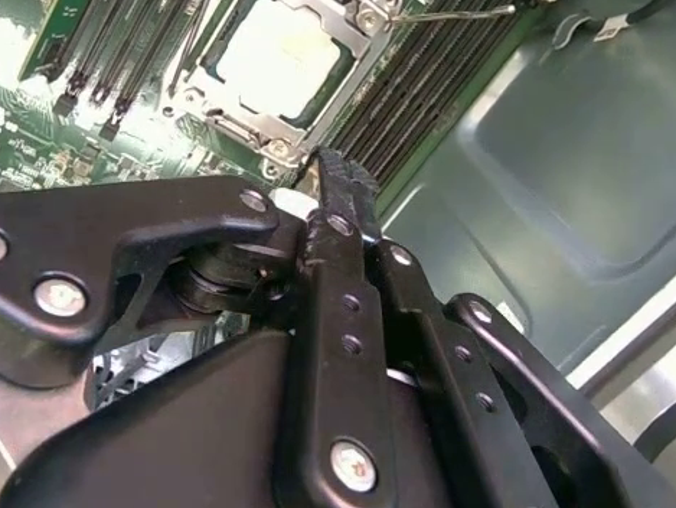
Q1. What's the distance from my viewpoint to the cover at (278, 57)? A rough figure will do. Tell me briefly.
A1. Maybe 24 centimeters.

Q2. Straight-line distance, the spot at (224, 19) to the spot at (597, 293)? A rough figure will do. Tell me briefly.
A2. About 17 centimeters apart.

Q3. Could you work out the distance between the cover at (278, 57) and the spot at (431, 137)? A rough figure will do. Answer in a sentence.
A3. It's about 9 centimeters.

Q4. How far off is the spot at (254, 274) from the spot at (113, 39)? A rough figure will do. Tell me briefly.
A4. Somewhere around 17 centimeters.

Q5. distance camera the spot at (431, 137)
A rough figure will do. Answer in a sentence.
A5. That's 28 centimeters.

